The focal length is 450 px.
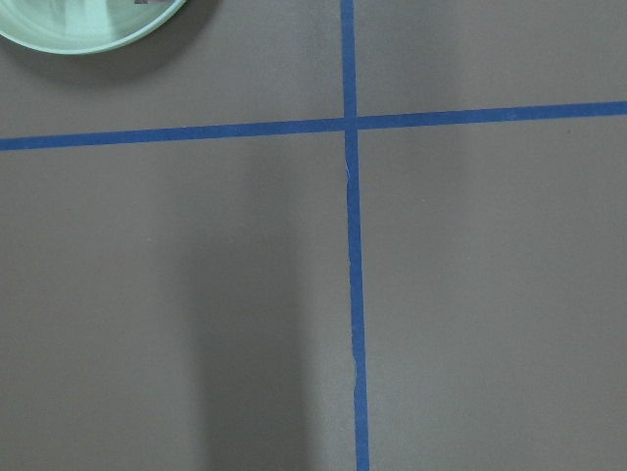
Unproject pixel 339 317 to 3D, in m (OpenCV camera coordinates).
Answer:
(0.021, 0.067, 0.363)

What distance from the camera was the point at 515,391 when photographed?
13.85 inches

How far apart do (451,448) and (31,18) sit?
1.599 feet

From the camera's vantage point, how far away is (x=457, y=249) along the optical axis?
35.5cm

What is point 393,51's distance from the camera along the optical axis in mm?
359

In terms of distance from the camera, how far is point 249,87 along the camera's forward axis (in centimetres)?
36.7

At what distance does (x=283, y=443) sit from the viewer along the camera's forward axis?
1.201 feet

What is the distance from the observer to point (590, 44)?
13.65 inches

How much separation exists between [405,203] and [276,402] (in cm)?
19.1

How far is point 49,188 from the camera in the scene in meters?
0.381

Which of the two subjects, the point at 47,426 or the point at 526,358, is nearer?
the point at 526,358

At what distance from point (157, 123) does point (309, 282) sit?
181mm

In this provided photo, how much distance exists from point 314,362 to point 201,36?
11.06 inches

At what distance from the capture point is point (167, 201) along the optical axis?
37.3 cm

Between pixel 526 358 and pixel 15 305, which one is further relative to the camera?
pixel 15 305

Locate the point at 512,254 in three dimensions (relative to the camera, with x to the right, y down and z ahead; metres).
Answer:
(0.155, 0.016, 0.352)

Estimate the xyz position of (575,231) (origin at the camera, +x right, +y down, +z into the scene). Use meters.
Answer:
(0.202, -0.002, 0.348)

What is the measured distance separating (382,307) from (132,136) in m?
0.248

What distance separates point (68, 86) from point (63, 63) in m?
0.020

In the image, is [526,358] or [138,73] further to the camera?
[138,73]

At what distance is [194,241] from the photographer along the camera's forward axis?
1.219 feet
